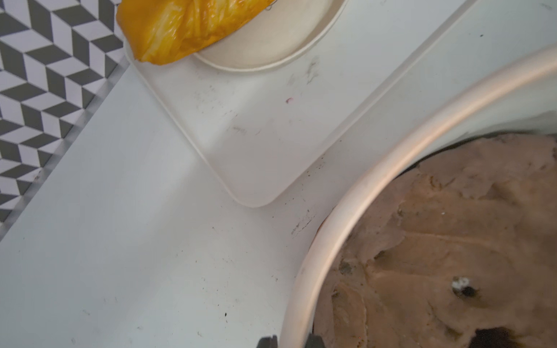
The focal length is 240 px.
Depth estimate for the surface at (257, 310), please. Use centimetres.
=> 22.3 centimetres or so.
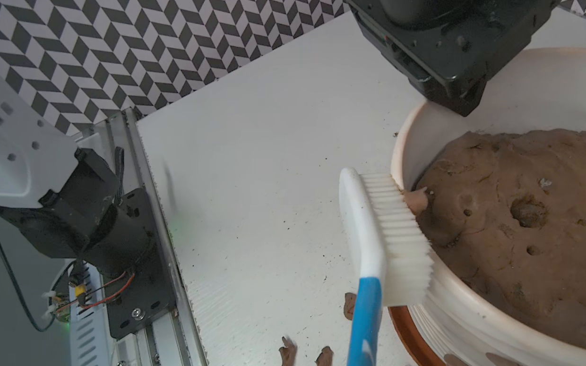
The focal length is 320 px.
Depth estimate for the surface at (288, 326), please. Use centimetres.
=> 30.8 centimetres or so.
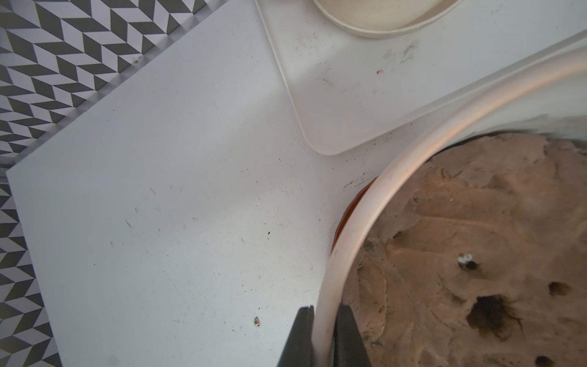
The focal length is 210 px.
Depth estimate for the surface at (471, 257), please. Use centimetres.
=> 11.2 centimetres or so.
